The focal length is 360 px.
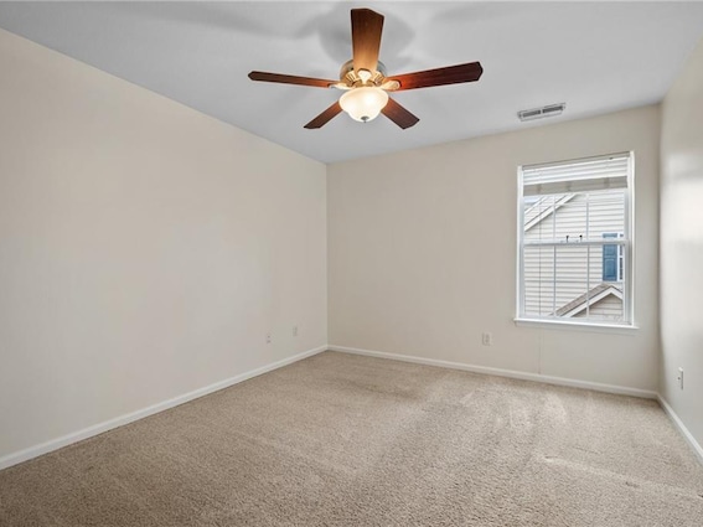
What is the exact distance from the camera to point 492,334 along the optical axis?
384cm

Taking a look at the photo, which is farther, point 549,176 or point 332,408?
point 549,176

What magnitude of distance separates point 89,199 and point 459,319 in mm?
3540

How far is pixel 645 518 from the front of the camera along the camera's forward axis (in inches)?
67.5

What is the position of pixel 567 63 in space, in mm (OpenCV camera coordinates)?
(1454, -1347, 2464)

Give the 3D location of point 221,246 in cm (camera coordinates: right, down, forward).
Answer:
(-124, -17, 344)

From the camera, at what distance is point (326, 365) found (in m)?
4.18

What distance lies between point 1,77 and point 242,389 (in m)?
2.80

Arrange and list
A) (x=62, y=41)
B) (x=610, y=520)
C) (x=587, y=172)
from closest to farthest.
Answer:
(x=610, y=520), (x=62, y=41), (x=587, y=172)

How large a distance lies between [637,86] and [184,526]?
4.05 metres

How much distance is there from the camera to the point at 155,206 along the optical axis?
2.89m

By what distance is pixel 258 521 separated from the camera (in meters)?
1.67

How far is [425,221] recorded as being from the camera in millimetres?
4221

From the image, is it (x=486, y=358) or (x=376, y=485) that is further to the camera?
(x=486, y=358)

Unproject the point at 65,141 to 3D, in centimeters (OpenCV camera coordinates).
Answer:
(-188, -80, 235)

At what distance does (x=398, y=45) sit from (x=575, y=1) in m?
0.94

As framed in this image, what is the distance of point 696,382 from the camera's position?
2.29 m

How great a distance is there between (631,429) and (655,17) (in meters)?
2.61

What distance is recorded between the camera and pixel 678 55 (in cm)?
237

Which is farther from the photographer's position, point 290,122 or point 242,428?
point 290,122

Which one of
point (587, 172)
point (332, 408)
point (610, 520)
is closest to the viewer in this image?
point (610, 520)

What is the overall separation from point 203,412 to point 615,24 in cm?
376

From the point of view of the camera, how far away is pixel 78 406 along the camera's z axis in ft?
7.90
